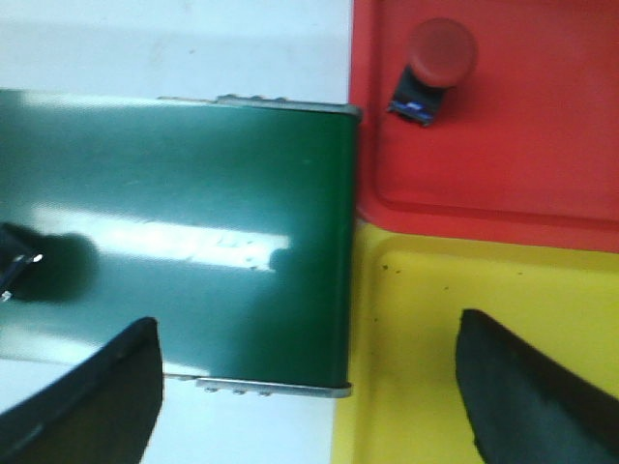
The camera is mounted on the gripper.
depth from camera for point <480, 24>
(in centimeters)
34 cm
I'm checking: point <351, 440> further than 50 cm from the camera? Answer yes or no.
No
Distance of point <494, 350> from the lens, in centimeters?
9 cm
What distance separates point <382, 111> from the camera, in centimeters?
33 cm
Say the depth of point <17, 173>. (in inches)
10 in
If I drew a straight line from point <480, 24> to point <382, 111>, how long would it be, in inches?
4 in
